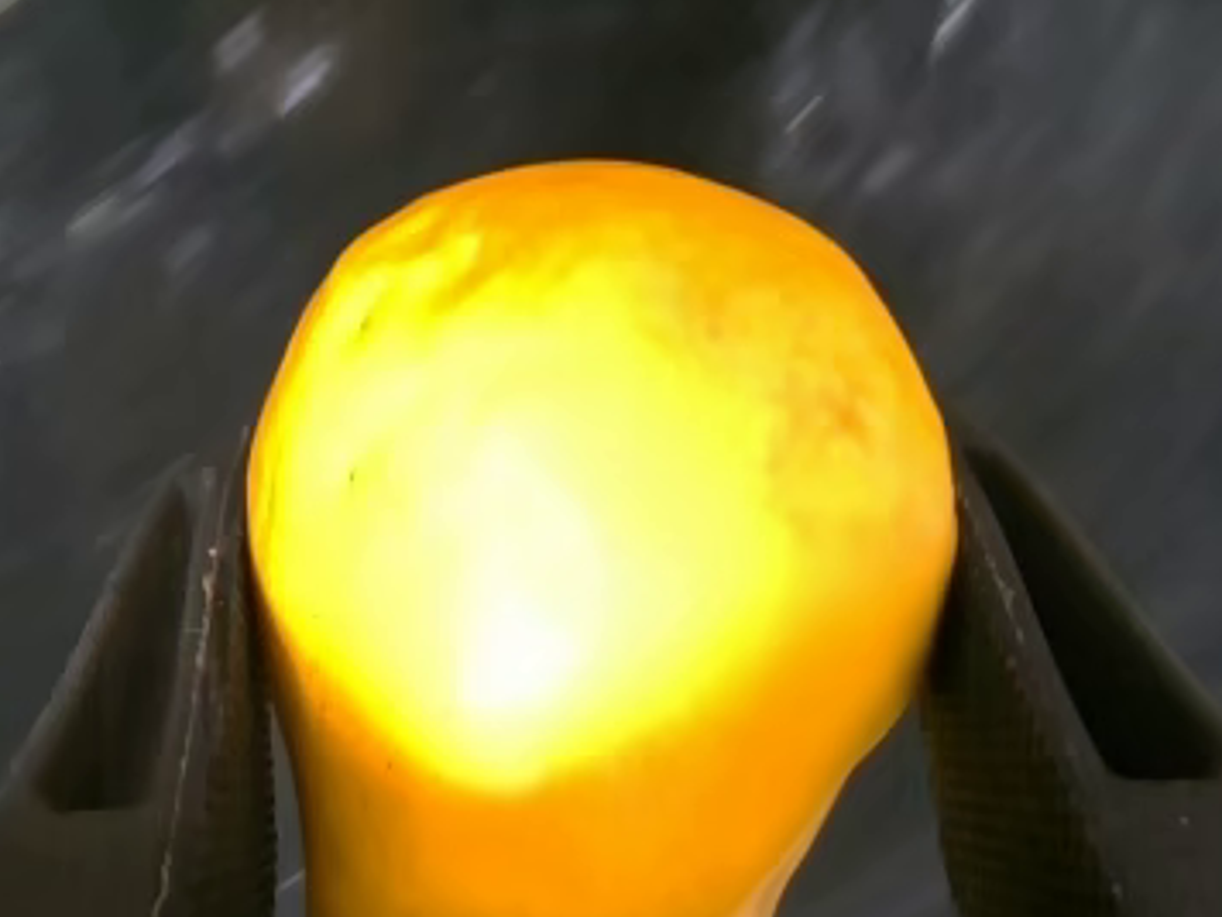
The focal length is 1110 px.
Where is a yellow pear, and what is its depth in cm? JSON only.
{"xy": [598, 482], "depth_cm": 8.5}
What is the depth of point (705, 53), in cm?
16.3
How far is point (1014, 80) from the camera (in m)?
0.177
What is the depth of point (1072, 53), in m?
0.177
